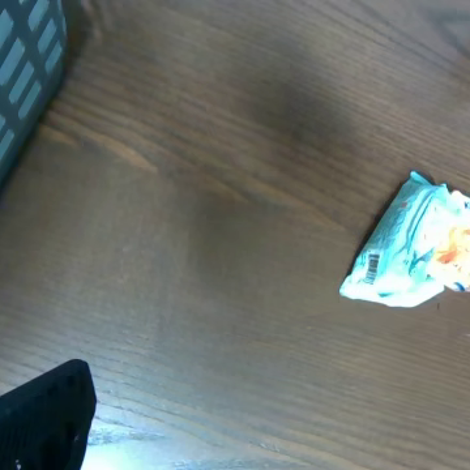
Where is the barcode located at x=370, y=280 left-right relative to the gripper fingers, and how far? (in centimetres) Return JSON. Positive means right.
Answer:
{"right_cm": 6.1}
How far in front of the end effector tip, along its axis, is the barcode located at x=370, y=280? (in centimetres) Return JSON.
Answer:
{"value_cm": 21.6}
